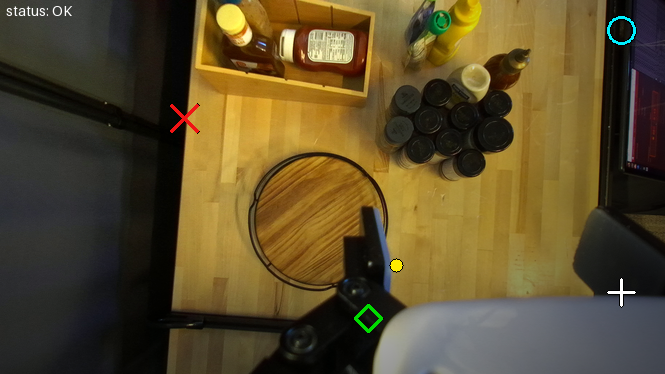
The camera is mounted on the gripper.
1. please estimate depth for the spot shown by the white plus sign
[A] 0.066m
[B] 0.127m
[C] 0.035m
[B] 0.127m
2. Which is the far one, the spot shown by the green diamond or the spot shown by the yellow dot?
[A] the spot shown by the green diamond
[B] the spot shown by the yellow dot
[B] the spot shown by the yellow dot
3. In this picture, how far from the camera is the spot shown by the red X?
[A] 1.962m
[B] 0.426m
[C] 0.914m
[C] 0.914m
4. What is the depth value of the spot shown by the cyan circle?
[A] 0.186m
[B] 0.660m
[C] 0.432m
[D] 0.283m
[B] 0.660m
